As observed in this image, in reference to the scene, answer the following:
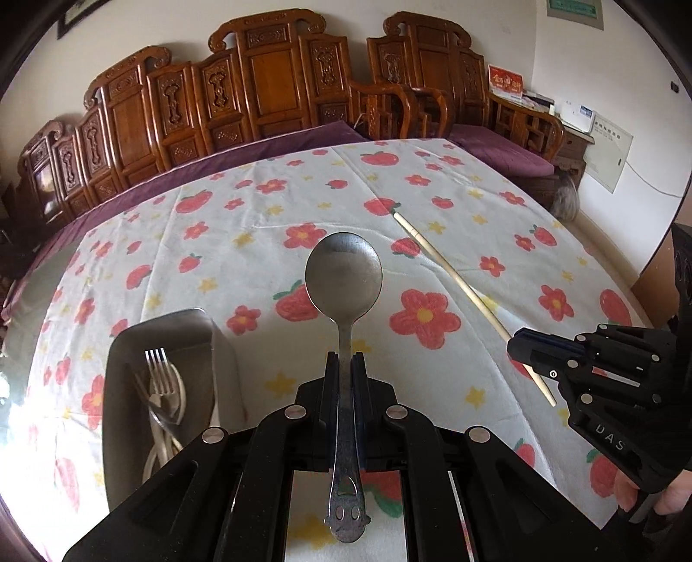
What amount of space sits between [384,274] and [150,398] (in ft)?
0.88

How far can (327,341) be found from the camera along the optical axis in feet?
0.78

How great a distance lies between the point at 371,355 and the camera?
0.23m

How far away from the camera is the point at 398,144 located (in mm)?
554

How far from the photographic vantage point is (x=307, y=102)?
0.94m

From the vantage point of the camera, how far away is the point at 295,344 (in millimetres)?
235

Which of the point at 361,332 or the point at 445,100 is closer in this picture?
the point at 361,332

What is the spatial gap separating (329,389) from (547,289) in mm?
313

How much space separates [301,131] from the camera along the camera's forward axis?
3.218 ft

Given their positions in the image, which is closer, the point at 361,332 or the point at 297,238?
the point at 361,332

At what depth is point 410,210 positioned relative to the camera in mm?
363

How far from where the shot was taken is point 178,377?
0.18 metres

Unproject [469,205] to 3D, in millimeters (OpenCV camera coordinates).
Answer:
(198, -141, 375)

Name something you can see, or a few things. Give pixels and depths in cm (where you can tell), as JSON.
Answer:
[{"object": "chopstick", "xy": [450, 277], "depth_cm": 28.0}, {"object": "fork", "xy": [161, 376], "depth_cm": 18.3}, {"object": "metal spoon", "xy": [344, 277], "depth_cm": 14.5}, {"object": "metal utensil tray", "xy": [117, 389]}]

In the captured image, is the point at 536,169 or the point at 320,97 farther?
the point at 320,97

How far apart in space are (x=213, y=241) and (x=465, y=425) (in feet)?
1.22

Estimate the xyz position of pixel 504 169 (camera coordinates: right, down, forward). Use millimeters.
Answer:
(561, -440, 738)

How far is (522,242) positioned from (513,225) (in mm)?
40
